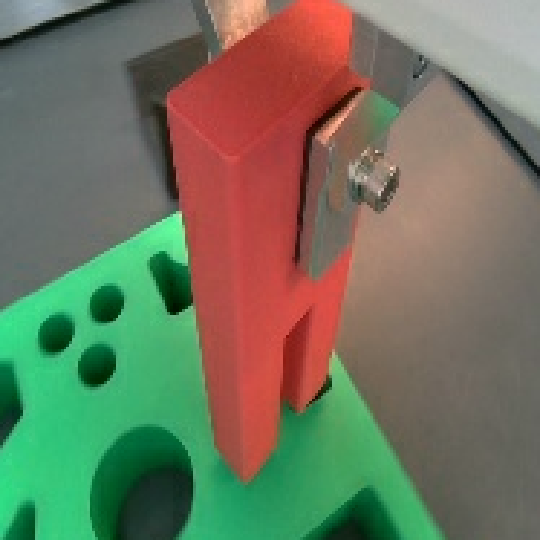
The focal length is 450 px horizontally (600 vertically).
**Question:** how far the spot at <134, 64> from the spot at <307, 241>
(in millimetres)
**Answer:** about 315 millimetres

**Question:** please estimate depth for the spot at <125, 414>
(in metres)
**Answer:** about 0.237 metres

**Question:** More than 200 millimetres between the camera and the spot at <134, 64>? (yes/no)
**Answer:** yes

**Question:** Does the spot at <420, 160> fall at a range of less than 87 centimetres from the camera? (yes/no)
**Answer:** yes

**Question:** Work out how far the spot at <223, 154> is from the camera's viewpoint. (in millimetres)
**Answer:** about 104 millimetres

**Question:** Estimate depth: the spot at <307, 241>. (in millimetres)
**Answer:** about 135 millimetres

